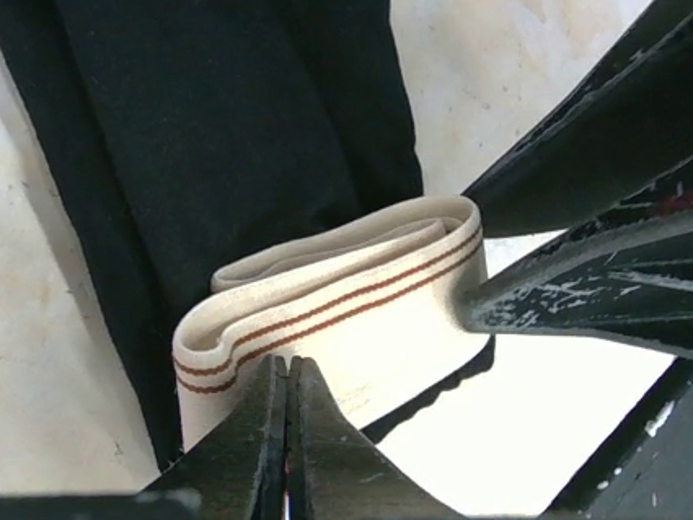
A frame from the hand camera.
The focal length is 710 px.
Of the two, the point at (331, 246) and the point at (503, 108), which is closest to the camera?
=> The point at (331, 246).
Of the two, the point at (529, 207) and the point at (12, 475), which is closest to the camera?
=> The point at (12, 475).
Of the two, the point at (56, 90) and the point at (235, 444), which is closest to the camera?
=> The point at (235, 444).
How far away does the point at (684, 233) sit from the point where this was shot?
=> 130 millimetres.
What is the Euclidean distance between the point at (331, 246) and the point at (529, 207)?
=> 49 millimetres.
